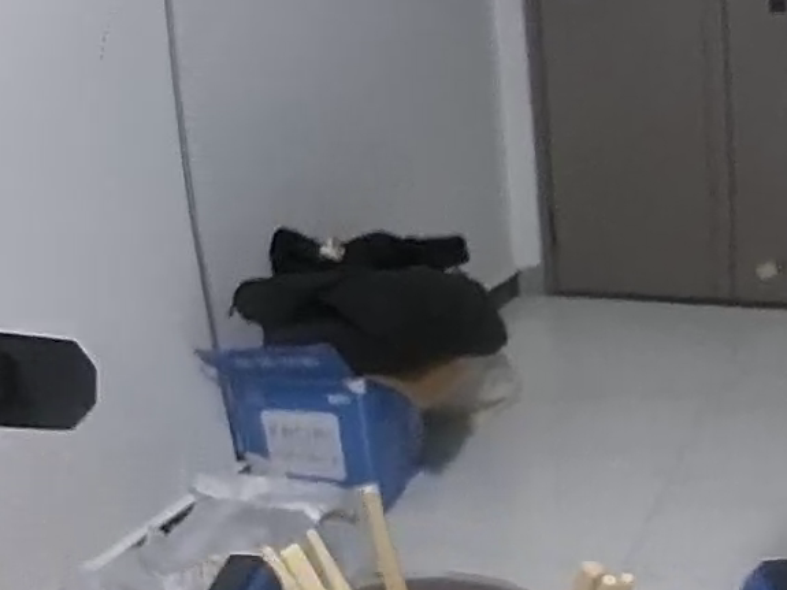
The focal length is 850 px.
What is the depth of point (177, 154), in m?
1.328
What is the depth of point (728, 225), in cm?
248.5
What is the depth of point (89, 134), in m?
1.144
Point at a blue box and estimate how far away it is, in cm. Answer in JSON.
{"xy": [299, 411], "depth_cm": 144.6}
